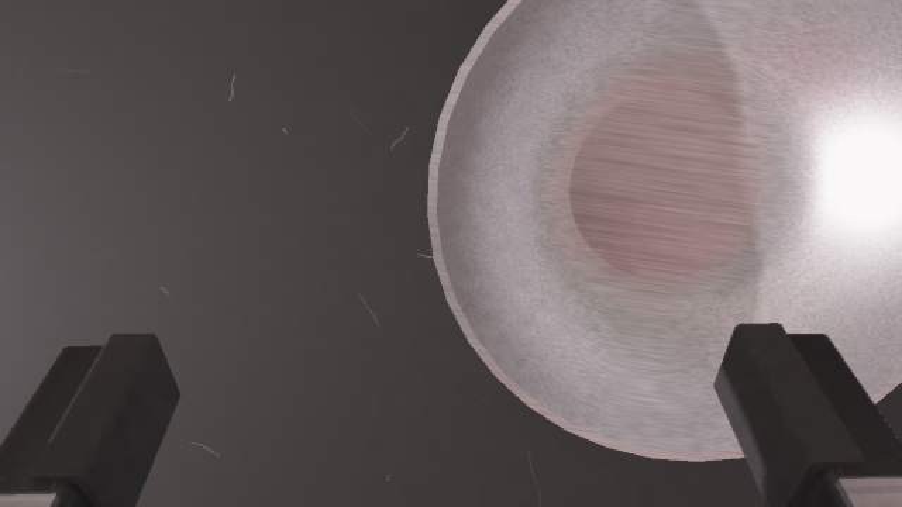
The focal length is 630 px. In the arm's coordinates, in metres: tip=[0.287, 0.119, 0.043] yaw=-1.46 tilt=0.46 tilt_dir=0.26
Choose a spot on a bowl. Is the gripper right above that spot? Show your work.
Bowl: pixel (670, 203)
Where the gripper would land: (470, 238)
Gap right in the image ≈ 0.077 m
Gap up in the image ≈ 0.007 m
Image right, in the arm's axes = (cos(yaw), sin(yaw)) = (cos(-1.46), sin(-1.46)) = (0.111, -0.994)
Image up, in the arm's axes = (-sin(yaw), cos(yaw)) = (0.994, 0.111)
Move = gap right * image right + gap up * image up = 0.077 * (0.111, -0.994) + 0.007 * (0.994, 0.111) = (0.016, -0.076) m
New position = tip + move = (0.287, 0.119) + (0.016, -0.076) = (0.303, 0.043) m
Distance to move = sqrt(0.016^2 + (-0.076)^2) = 0.078 m
Lined up (within 0.02 m)? 0.078 >= 0.02, so no
